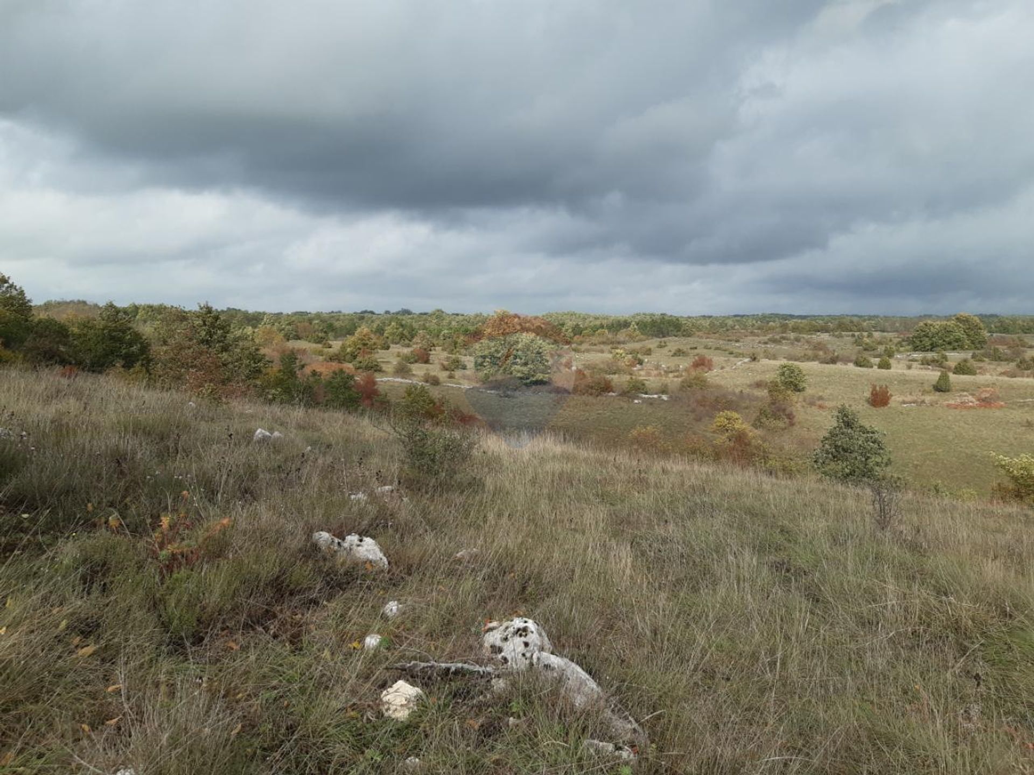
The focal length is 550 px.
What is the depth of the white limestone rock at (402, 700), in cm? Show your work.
Edge pixels: (407, 682), (389, 718)
Physical size ≈ 16.2 cm
Size in pixels = √((407 - 389)² + (718 - 682)²) = 40 px
Depth = focal length × physical size / size in pixels = 550 × 16.2 / 40 = 222.8 cm
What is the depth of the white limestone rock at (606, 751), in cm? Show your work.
Edge pixels: (583, 743), (636, 756)
Physical size ≈ 20.6 cm
Size in pixels = √((636 - 583)² + (756 - 743)²) = 55 px
Depth = focal length × physical size / size in pixels = 550 × 20.6 / 55 = 206.0 cm
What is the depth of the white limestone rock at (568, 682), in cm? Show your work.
Edge pixels: (540, 652), (597, 705)
Physical size ≈ 34.3 cm
Size in pixels = √((597 - 540)² + (705 - 652)²) = 78 px
Depth = focal length × physical size / size in pixels = 550 × 34.3 / 78 = 241.9 cm
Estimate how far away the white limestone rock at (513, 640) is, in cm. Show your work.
Edge pixels: (482, 643), (551, 644)
Physical size ≈ 33.3 cm
Size in pixels = √((551 - 482)² + (644 - 643)²) = 69 px
Depth = focal length × physical size / size in pixels = 550 × 33.3 / 69 = 265.4 cm
